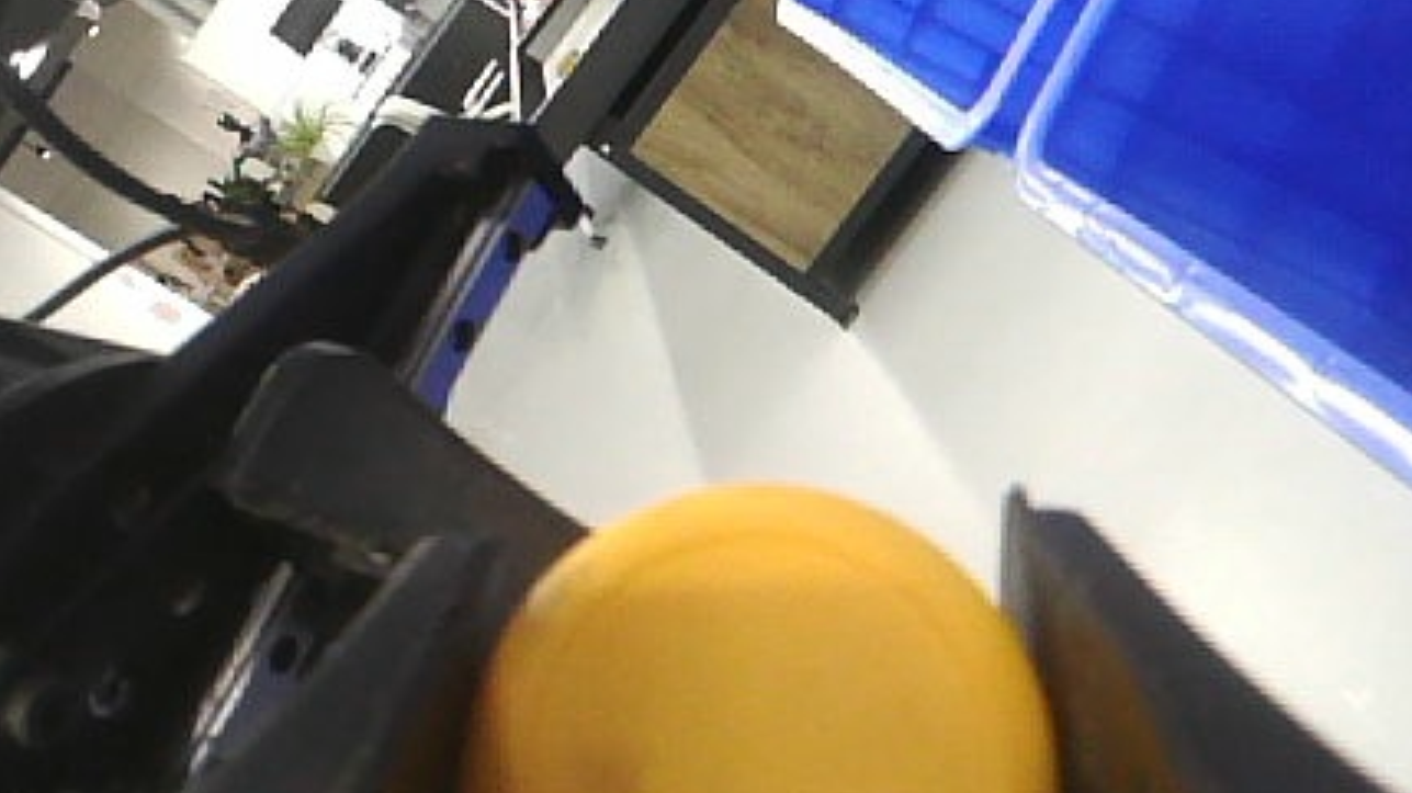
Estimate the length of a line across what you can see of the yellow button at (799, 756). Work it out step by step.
True size ~ 3.5 cm
Edges: (469, 756), (1051, 756)
Size in the image = 1051 - 469 = 582 px
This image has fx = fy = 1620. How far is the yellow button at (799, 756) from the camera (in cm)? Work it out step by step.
Distance from the camera = focal length * true size / size in the image = 1620 * 3.5 / 582 = 9.7 cm
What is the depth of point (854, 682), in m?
0.102
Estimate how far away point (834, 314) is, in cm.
278.2
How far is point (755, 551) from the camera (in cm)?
10.7
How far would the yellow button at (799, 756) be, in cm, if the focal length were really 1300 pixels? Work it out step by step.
Distance from the camera = focal length * true size / size in the image = 1300 * 3.5 / 582 = 7.8 cm
